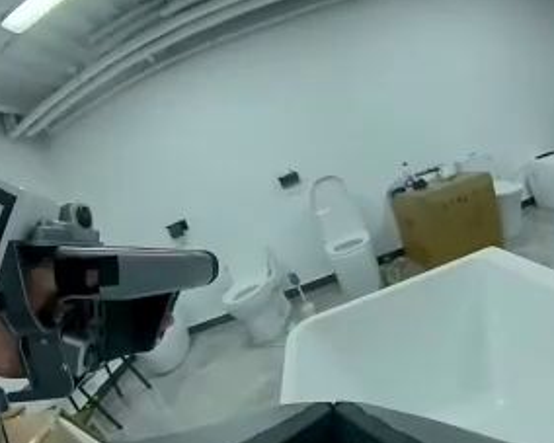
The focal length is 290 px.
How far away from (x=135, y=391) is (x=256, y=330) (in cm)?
123.8

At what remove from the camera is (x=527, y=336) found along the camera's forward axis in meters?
0.578

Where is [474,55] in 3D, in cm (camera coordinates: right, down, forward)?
(183.8, -170.0, 233.7)

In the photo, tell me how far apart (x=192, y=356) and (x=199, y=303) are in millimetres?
577

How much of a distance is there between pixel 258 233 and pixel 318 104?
1.291 metres

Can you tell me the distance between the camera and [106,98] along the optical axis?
2.795 meters

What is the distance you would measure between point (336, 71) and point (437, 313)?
94.34 inches

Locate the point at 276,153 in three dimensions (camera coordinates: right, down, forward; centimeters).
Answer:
(-1.6, -61.5, 268.1)

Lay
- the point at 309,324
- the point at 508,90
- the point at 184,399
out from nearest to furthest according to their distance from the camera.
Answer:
1. the point at 309,324
2. the point at 184,399
3. the point at 508,90

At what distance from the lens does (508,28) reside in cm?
223.7

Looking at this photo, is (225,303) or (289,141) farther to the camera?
(289,141)

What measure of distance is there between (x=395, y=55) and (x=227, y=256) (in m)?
2.452

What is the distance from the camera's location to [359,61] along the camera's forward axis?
2.500 m

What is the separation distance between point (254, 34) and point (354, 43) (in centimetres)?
90.4

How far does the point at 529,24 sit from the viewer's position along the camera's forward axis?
7.160ft

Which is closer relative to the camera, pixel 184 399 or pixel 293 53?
pixel 184 399

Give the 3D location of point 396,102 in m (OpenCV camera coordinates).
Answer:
(1.057, -1.120, 2.504)

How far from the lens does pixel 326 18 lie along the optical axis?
248.7 cm

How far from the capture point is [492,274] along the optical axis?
0.726 m

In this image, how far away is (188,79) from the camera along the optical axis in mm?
2690

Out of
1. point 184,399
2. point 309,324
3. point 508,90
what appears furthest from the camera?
point 508,90

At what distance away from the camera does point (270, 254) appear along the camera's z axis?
101.53 inches

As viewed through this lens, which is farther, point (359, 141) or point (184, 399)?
point (359, 141)
